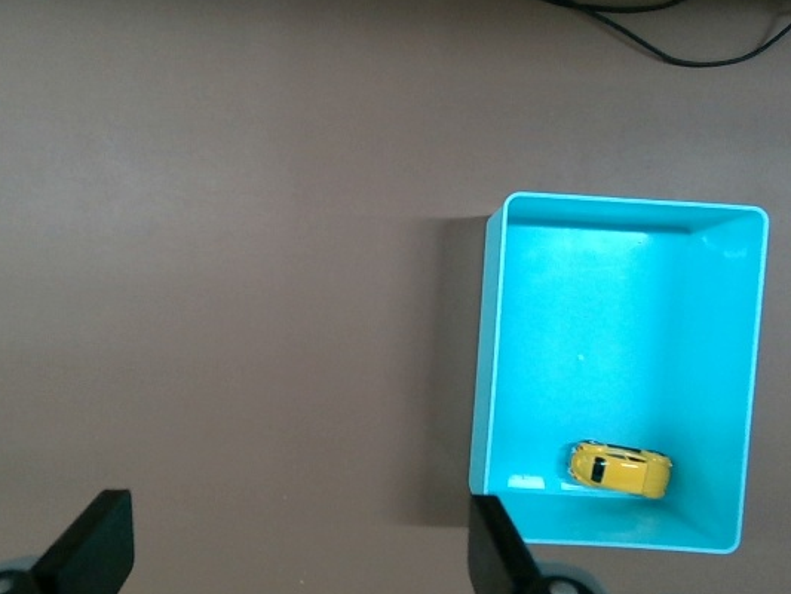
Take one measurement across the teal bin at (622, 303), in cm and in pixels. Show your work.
True span ≈ 32.5 cm
Opposite edges: (605, 546), (629, 199)
Apparent span = sqrt((629 - 605)^2 + (546 - 199)^2) = 348 px
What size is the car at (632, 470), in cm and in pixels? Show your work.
True span ≈ 10.4 cm
Opposite edges: (569, 458), (668, 478)
Apparent span = sqrt((668 - 569)^2 + (478 - 458)^2) = 101 px
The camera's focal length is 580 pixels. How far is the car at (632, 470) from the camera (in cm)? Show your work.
Depth = focal length * true span / apparent span = 580 * 10.4 / 101 = 59.7 cm
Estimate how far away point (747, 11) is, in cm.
61.0
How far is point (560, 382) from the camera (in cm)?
62.4
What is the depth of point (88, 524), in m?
0.13
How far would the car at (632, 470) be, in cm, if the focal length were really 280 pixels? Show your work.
Depth = focal length * true span / apparent span = 280 * 10.4 / 101 = 28.8 cm
